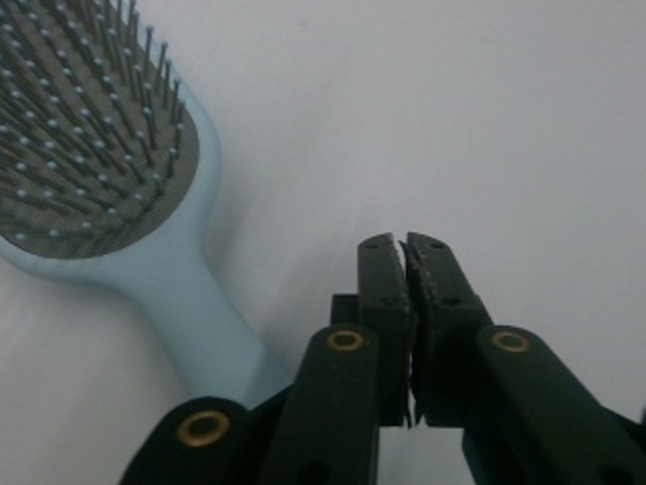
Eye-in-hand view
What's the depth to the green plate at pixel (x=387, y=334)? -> not in this picture
